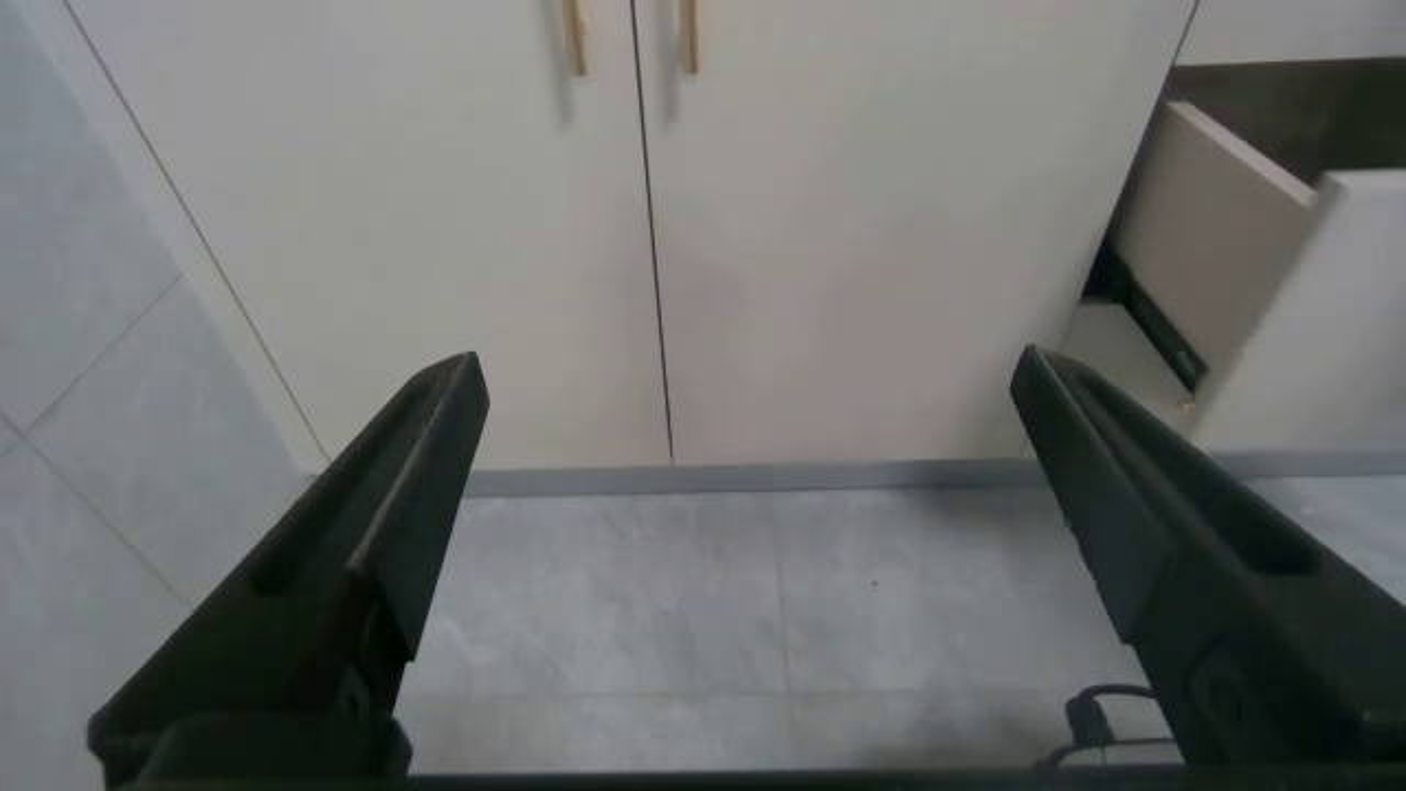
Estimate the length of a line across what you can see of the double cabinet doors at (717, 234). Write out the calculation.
Physical span ≈ 81.4 cm
Edges: (203, 234), (1099, 234)
Apparent span = 1099 − 203 = 896 px
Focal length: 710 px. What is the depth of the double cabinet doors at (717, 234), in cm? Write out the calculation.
Distance = focal length × physical span ÷ apparent span = 710 × 81.4 ÷ 896 = 64.5 cm
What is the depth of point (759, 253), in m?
0.66
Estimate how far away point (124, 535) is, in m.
0.56
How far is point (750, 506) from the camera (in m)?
0.96
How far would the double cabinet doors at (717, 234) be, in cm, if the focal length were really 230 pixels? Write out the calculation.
Distance = focal length × physical span ÷ apparent span = 230 × 81.4 ÷ 896 = 20.9 cm
